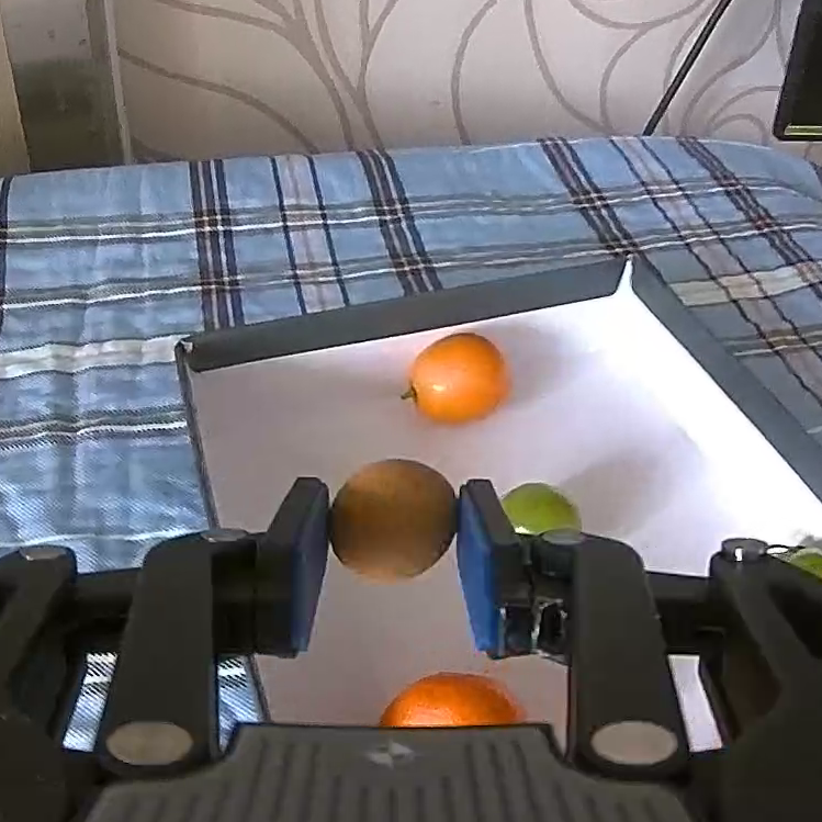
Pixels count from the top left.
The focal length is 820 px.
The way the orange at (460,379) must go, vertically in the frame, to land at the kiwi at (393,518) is down.
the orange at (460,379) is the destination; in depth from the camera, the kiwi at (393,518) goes farther
